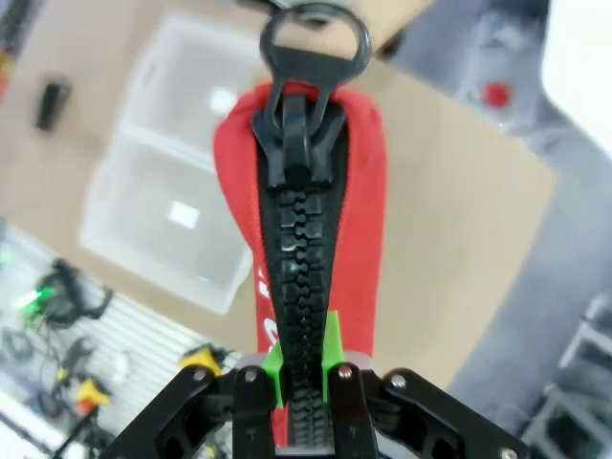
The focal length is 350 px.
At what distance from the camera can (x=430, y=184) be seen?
0.578m

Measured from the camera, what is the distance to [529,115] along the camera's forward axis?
56.38 inches

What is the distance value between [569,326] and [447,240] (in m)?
1.769

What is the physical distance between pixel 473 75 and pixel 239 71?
131.6 centimetres

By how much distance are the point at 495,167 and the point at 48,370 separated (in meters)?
1.218

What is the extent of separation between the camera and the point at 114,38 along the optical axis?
0.510m

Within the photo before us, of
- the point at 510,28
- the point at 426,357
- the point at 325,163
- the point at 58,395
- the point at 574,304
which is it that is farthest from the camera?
the point at 574,304

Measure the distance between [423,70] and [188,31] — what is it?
121.0cm

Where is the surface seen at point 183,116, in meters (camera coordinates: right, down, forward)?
(-0.218, -0.206, 0.546)

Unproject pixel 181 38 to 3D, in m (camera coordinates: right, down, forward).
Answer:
(-0.222, -0.342, 0.505)

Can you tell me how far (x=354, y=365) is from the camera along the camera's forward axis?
0.108 meters

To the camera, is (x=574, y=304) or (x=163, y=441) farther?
(x=574, y=304)

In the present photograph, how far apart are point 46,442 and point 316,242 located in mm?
1183

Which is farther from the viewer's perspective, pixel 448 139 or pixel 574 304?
pixel 574 304

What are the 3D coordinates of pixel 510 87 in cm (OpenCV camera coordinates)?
(98.2, -72.9, 139.3)

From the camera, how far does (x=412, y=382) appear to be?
0.319 ft

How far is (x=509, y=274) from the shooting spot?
0.612 m

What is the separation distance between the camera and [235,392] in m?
0.094

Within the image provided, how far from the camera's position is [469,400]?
67.27 inches

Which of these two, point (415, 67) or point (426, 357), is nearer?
point (426, 357)

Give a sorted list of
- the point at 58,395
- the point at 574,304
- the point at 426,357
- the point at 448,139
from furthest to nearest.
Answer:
the point at 574,304 > the point at 58,395 > the point at 426,357 > the point at 448,139

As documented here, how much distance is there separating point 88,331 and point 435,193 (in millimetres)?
875

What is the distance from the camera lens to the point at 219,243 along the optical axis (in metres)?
0.586
